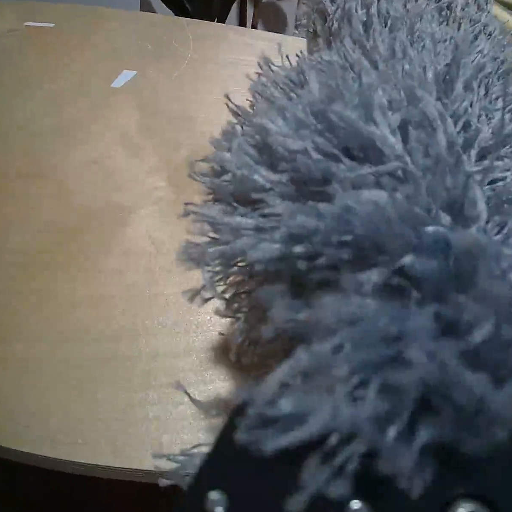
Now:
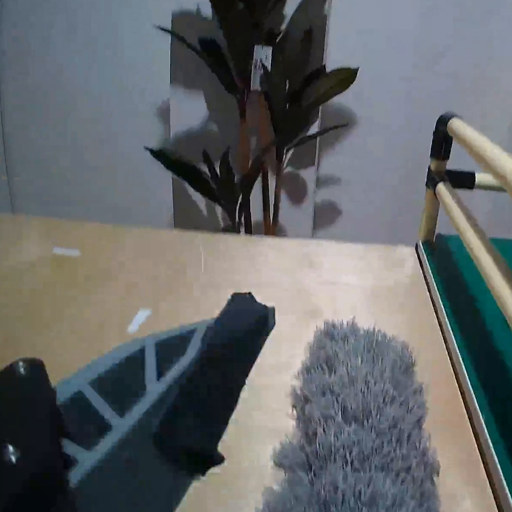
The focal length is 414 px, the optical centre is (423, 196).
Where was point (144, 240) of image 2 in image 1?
[125, 19]
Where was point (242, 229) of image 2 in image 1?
hidden
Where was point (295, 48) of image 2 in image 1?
out of view
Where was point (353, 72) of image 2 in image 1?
out of view
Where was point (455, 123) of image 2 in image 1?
out of view
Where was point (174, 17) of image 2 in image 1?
out of view
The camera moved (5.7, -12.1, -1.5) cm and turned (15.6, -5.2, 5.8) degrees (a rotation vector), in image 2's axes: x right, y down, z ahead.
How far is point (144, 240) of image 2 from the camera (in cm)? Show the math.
Same point in image 1: (125, 19)
Lens distortion: too large to triangulate
Depth by eye ≈ 60.7 cm
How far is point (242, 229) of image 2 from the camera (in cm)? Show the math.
Same point in image 1: hidden, so can't triangulate
Depth by eye ≈ 136.1 cm
